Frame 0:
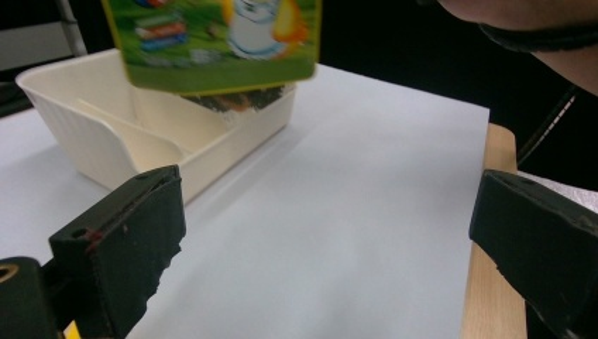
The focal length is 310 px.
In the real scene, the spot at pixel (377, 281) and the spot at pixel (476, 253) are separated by 9.6 cm, point to point.
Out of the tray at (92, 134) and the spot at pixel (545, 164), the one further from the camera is the spot at pixel (545, 164).
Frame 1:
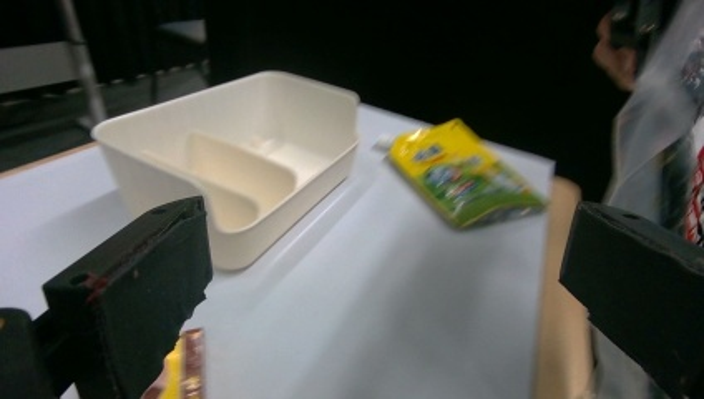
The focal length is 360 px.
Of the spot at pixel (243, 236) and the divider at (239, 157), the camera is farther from the divider at (239, 157).
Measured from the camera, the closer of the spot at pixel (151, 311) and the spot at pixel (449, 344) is the spot at pixel (151, 311).
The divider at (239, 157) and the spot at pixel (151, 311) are 28.8 cm apart.
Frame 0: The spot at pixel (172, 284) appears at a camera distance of 20.9 cm.
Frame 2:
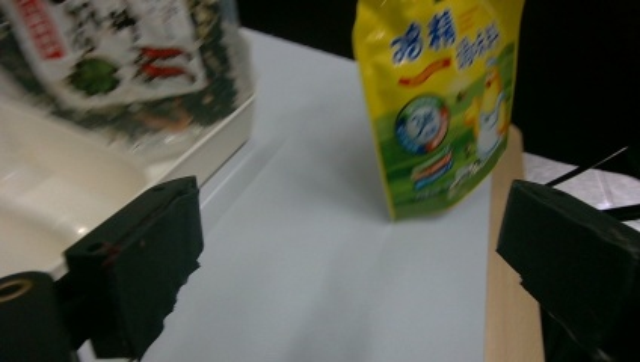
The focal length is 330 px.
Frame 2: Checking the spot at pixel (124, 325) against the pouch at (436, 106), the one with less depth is the spot at pixel (124, 325).
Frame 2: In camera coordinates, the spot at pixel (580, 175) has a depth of 139.8 cm.
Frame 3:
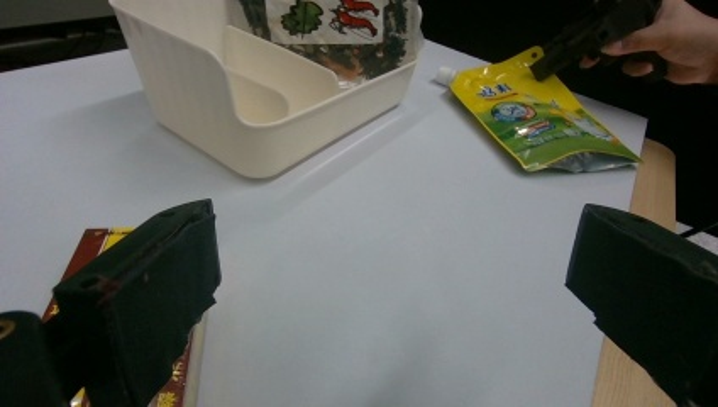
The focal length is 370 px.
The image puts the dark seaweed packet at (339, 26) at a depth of 31.5 cm.
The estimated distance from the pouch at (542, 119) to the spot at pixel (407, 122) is 13.2 cm.
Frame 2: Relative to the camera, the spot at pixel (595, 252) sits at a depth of 6.5 cm.
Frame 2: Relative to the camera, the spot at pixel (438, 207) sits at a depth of 26.7 cm.
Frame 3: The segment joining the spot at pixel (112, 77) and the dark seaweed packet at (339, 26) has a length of 22.3 cm.
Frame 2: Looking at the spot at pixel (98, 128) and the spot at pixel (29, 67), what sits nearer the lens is the spot at pixel (29, 67).
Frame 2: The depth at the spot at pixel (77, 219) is 22.7 cm.
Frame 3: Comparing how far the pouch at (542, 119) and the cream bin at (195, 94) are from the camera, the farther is the pouch.
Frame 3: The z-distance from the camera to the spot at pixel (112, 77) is 34.8 cm.
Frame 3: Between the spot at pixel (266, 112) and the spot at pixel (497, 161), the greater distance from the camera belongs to the spot at pixel (497, 161).
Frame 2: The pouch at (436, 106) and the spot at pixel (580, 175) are 156.8 cm apart.
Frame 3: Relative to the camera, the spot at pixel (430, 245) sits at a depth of 24.2 cm.
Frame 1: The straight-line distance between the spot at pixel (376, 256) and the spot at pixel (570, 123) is 67.7 cm.
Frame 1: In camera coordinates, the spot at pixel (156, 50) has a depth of 210.3 cm.
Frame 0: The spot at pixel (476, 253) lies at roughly 25.4 cm from the camera.
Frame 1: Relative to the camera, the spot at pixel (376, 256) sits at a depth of 33.2 cm.
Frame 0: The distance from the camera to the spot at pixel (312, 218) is 26.9 cm.
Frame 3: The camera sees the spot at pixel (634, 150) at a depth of 39.5 cm.
